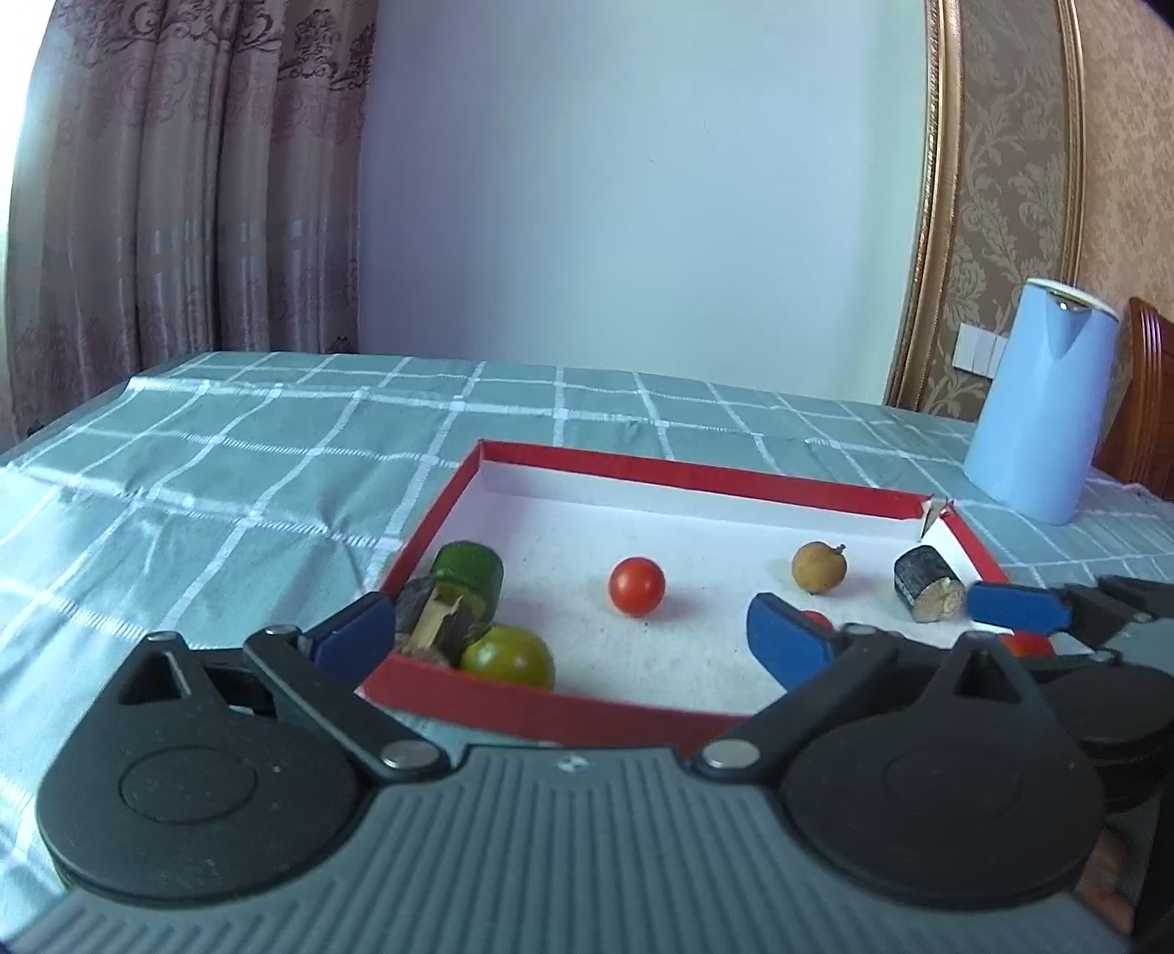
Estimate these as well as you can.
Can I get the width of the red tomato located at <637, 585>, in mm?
26 millimetres
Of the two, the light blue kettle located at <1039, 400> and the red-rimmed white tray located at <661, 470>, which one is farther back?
the light blue kettle
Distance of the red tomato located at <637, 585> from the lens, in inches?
9.4 inches
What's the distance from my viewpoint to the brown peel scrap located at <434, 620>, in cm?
18.8 centimetres
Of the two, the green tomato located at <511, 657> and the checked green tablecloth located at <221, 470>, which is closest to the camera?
the green tomato
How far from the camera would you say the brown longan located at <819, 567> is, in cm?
26.2 centimetres
